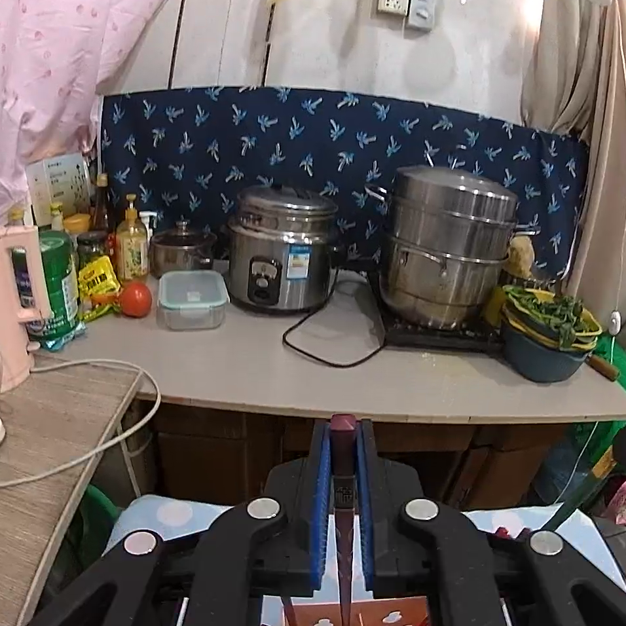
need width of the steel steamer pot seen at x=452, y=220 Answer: It measures about 10.5 inches.
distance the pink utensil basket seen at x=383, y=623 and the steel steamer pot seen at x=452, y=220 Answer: It comes to 26.5 inches.
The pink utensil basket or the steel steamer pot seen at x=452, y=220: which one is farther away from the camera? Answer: The steel steamer pot is more distant.
